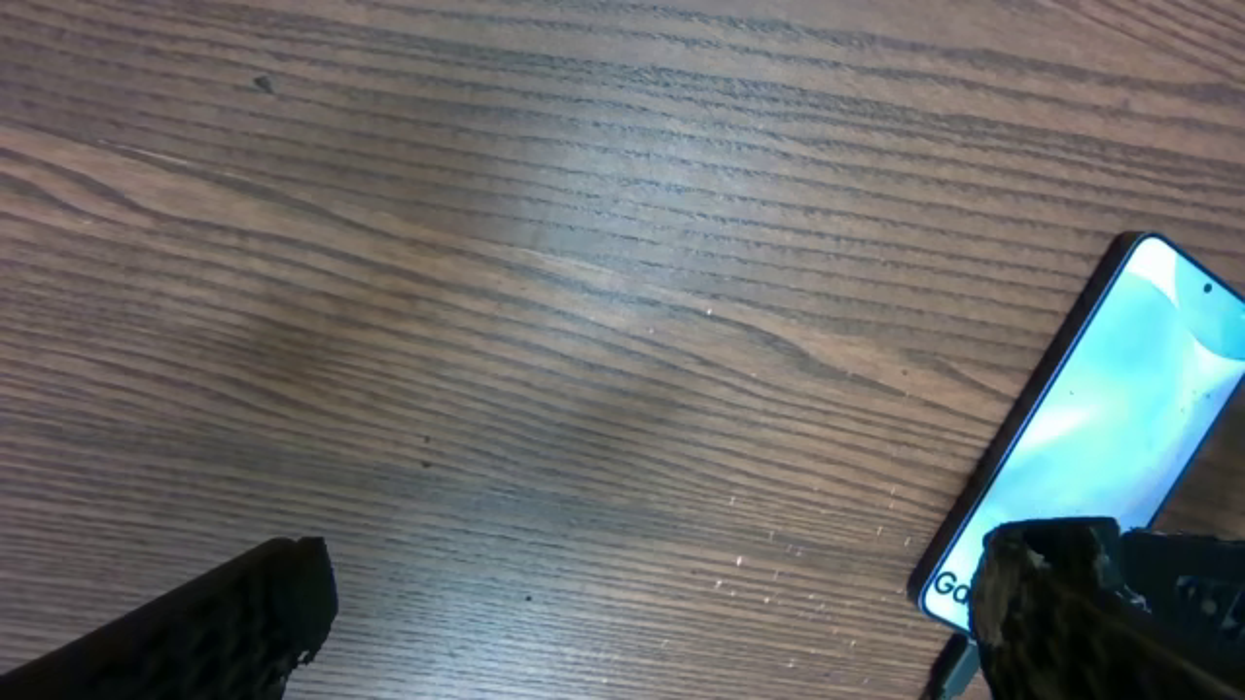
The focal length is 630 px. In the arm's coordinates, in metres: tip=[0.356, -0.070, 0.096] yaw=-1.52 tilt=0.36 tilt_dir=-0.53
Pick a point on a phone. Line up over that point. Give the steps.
Phone: at (1131, 387)
Going straight down, the gripper lands at: (553, 408)
Offset right in the picture ≈ 0.208 m
Offset up in the picture ≈ 0.001 m
Picture right, in the arm's axes = (cos(yaw), sin(yaw)) = (cos(-1.52), sin(-1.52)) = (0.051, -0.999)
Picture up, in the arm's axes = (-sin(yaw), cos(yaw)) = (0.999, 0.051)
Move = offset right × picture right + offset up × picture up = 0.208 × (0.051, -0.999) + 0.001 × (0.999, 0.051) = (0.012, -0.208) m
New position = tip + move = (0.356, -0.070) + (0.012, -0.208) = (0.368, -0.278) m
Length of the move = √(0.012² + (-0.208)²) = 0.208 m
Lined up to begin with (within 0.02 m)? 0.208 ≥ 0.02, so no
